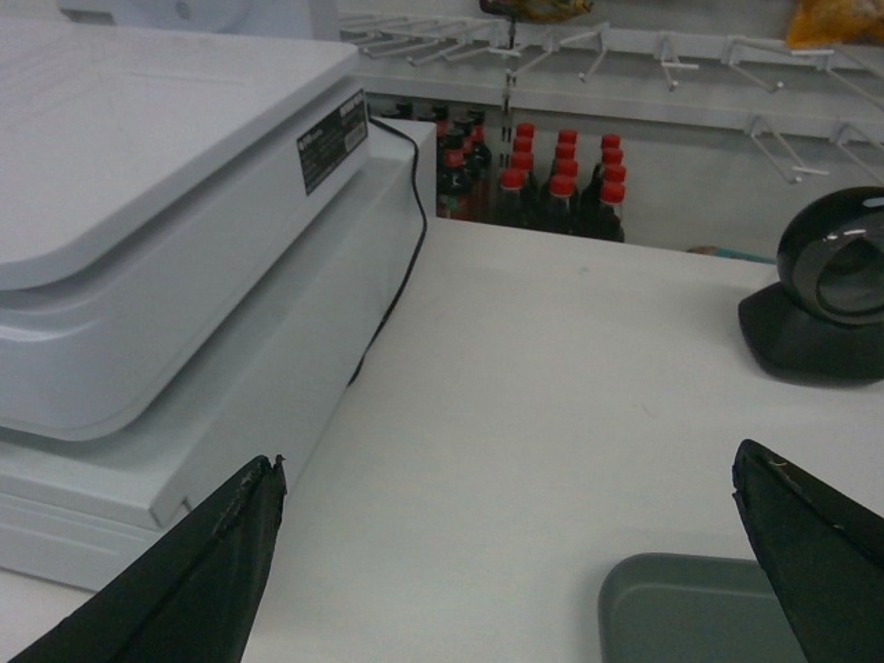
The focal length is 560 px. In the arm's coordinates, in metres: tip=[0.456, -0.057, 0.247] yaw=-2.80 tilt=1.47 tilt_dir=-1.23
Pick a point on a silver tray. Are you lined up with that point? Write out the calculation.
Silver tray: at (685, 615)
Going straight down, the gripper lands: below the image
Offset right in the image ≈ 0.119 m
Offset up in the image ≈ 0.071 m
Image right, in the arm's axes = (cos(yaw), sin(yaw)) = (cos(-2.80), sin(-2.80)) = (-0.942, -0.335)
Image up, in the arm's axes = (-sin(yaw), cos(yaw)) = (0.335, -0.942)
Move = offset right × image right + offset up × image up = 0.119 × (-0.942, -0.335) + 0.071 × (0.335, -0.942) = (-0.088, -0.107) m
New position = tip + move = (0.456, -0.057) + (-0.088, -0.107) = (0.368, -0.164) m
Length of the move = √((-0.088)² + (-0.107)²) = 0.139 m
Lined up (within 0.02 m)? 0.139 ≥ 0.02, so no
